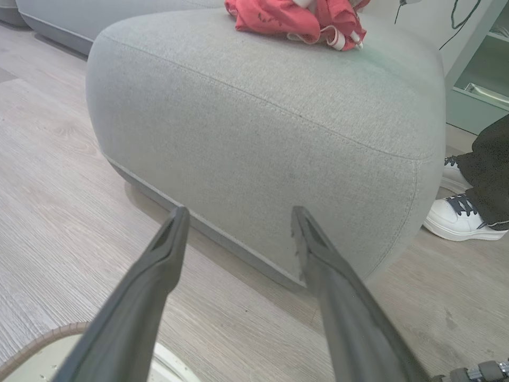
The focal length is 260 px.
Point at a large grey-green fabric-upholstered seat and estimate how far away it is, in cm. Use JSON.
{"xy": [255, 132], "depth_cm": 30.0}
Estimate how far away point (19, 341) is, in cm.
35.8
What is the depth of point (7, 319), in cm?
37.4
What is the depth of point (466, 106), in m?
1.290
